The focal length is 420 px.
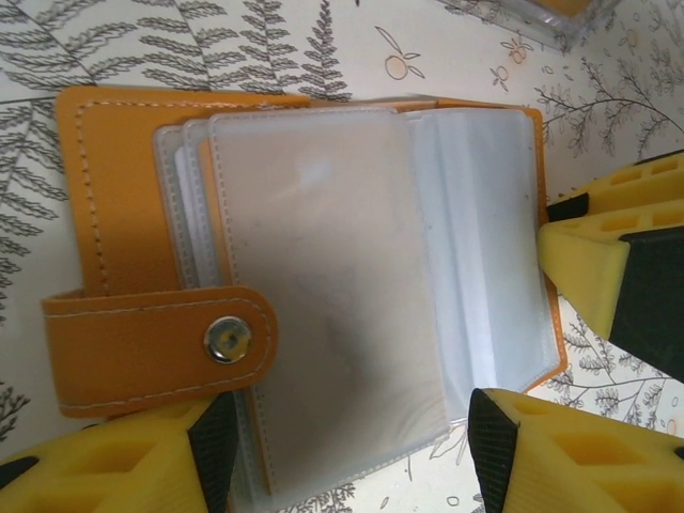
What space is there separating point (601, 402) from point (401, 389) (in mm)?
125

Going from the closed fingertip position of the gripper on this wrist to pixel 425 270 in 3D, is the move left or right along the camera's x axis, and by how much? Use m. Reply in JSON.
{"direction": "right", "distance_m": 0.021}

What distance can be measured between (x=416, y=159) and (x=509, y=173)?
40mm

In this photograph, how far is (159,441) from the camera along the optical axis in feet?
0.225

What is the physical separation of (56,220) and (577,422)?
0.358ft

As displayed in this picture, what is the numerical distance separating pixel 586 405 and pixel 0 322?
203 millimetres

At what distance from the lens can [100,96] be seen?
0.288 ft

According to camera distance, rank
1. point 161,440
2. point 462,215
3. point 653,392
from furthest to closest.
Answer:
point 653,392, point 462,215, point 161,440

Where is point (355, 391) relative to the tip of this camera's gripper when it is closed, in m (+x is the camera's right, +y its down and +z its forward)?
(0.001, 0.000, 0.012)

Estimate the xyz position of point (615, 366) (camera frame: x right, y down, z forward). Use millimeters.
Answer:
(124, 50, 190)

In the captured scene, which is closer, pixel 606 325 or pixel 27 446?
pixel 27 446

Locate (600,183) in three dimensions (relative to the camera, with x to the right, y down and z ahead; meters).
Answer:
(0.098, -0.028, 0.159)

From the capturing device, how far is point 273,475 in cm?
9.6

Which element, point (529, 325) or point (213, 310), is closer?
point (213, 310)

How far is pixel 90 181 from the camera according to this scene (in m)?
0.085

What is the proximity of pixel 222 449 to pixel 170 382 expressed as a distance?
0.71 inches

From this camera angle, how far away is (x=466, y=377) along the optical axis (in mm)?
127

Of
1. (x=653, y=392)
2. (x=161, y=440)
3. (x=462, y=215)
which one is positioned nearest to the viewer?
(x=161, y=440)

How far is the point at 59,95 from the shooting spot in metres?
0.084

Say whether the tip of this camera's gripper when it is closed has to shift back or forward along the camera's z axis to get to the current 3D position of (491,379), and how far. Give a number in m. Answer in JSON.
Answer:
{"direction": "forward", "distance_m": 0.039}

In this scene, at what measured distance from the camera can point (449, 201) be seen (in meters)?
0.125

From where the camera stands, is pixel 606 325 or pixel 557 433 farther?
pixel 606 325

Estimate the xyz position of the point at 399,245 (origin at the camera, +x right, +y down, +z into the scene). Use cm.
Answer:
(1.4, -0.3, 11.2)

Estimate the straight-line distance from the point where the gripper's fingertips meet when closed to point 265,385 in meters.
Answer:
0.021

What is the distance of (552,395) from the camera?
0.166 metres

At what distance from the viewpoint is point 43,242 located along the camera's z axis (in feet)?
0.282

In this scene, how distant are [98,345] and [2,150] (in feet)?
0.151
